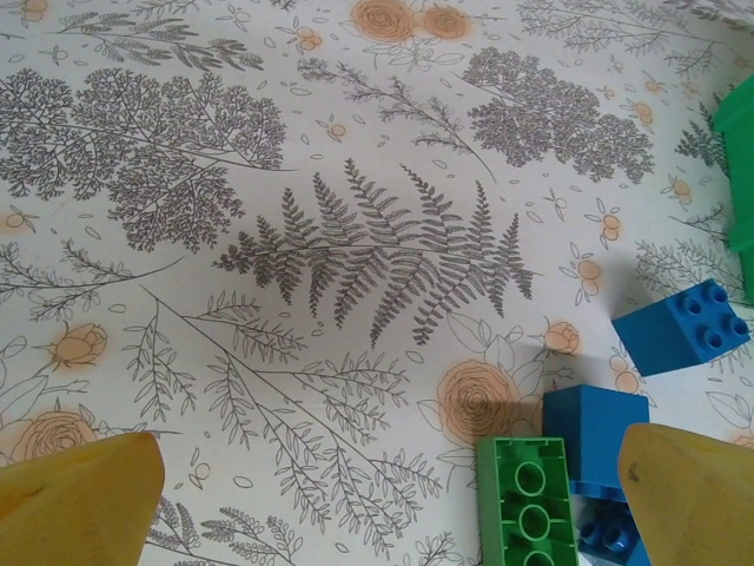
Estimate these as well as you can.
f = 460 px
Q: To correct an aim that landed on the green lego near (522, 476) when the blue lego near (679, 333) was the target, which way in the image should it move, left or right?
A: right
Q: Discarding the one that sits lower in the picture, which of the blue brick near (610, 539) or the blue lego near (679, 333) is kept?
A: the blue lego
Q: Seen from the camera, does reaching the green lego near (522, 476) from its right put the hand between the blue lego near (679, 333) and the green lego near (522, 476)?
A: yes
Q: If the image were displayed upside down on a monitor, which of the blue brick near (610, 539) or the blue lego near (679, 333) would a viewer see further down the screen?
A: the blue lego
